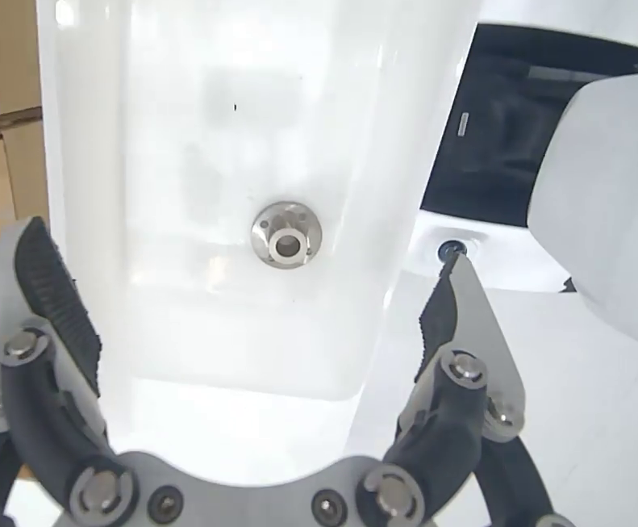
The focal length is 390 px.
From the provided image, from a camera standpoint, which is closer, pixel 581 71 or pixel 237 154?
pixel 237 154

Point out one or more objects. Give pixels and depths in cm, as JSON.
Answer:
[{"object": "hub", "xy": [287, 234], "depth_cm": 29.0}]

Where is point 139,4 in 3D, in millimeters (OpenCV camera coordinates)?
(-114, -169, 221)

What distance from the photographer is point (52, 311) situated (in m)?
0.084

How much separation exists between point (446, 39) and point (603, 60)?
0.547 m

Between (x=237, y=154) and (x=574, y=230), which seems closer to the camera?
(x=237, y=154)

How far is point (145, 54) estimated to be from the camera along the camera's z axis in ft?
0.770

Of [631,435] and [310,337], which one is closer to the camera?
[310,337]

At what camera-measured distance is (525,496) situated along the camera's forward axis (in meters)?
0.079

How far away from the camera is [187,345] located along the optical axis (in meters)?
0.349

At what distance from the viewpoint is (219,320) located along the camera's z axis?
342mm

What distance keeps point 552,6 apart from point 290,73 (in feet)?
1.711

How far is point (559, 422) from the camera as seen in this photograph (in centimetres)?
155.7

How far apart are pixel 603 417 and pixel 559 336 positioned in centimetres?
51.0

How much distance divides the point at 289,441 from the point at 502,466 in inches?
15.16

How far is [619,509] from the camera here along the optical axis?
6.391 feet

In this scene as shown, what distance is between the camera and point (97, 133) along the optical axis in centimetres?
25.1

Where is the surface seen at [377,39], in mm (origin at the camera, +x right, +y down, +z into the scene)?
(41, -150, 259)
